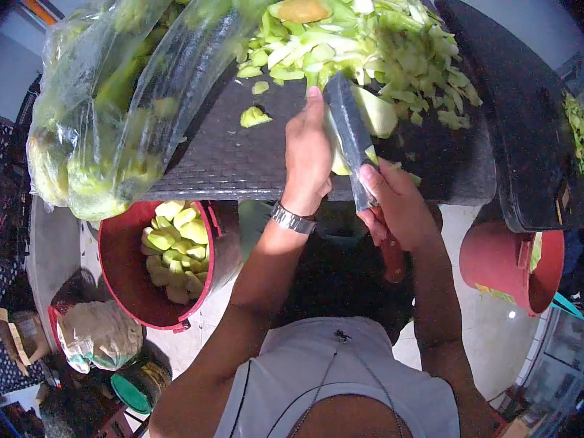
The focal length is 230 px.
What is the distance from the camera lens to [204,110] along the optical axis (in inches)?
13.32

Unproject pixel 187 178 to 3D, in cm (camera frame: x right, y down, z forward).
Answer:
(-17.0, -6.7, 33.7)

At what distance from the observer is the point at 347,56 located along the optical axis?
29.8 centimetres

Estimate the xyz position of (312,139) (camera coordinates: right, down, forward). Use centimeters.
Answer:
(2.2, -8.5, 23.1)

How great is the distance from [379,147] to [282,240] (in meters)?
0.200

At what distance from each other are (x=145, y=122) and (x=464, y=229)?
1376mm

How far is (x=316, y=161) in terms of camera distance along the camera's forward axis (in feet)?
0.776

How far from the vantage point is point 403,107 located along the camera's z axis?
0.312 m

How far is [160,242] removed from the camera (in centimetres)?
70.1

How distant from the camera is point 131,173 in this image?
23.9 centimetres

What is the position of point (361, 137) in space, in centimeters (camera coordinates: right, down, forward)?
(8.9, -10.4, 26.5)

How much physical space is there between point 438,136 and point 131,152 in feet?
1.548

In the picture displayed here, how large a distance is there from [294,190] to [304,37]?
270 mm

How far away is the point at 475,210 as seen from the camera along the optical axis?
3.216 ft

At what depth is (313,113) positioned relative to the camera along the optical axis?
0.231 m

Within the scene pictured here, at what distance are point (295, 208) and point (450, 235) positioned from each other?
1126 mm

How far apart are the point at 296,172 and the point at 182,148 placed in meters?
0.220

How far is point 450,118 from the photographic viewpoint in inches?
12.20
